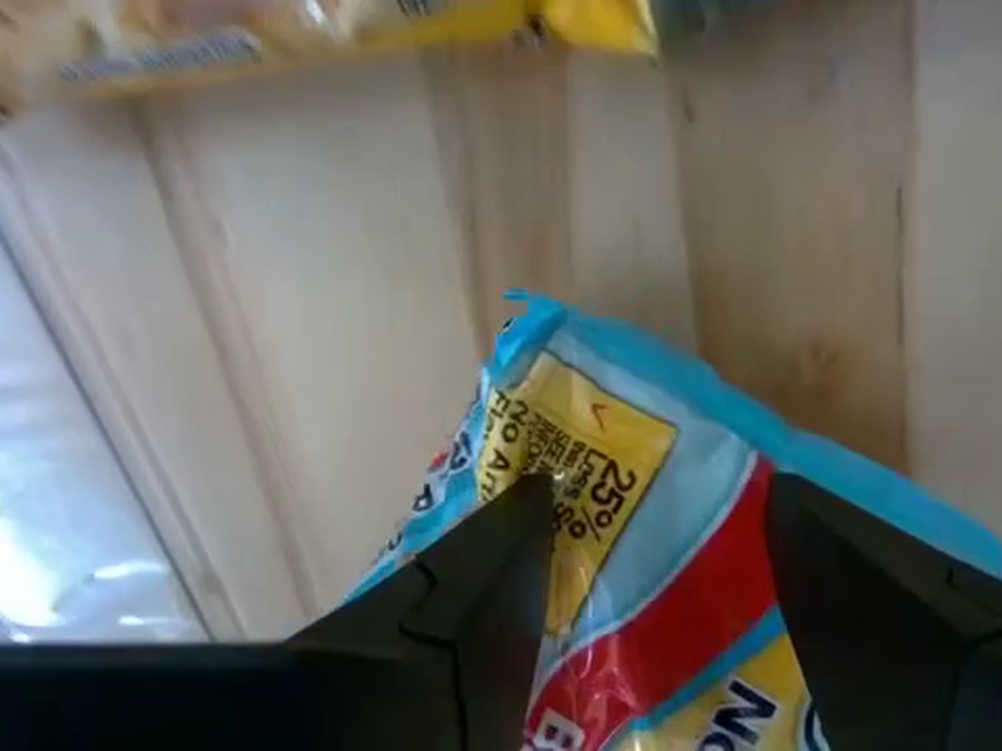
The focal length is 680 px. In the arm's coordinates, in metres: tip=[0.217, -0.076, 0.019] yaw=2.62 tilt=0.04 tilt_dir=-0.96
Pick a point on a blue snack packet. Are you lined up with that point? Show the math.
Blue snack packet: at (616, 520)
Spot straight below the gripper: (663, 499)
Gap right in the image ≈ -0.008 m
Gap up in the image ≈ 0.001 m
Image right, in the arm's axes = (cos(yaw), sin(yaw)) = (cos(2.62), sin(2.62)) = (-0.867, 0.498)
Image up, in the arm's axes = (-sin(yaw), cos(yaw)) = (-0.498, -0.867)
Move = gap right × image right + gap up × image up = -0.008 × (-0.867, 0.498) + 0.001 × (-0.498, -0.867) = (0.006, -0.005) m
Goal = tip + move = (0.217, -0.076) + (0.006, -0.005) = (0.223, -0.081) m
Distance to move = √(0.006² + (-0.005)²) = 0.008 m
Lined up (within 0.02 m)? 0.008 < 0.02, so yes
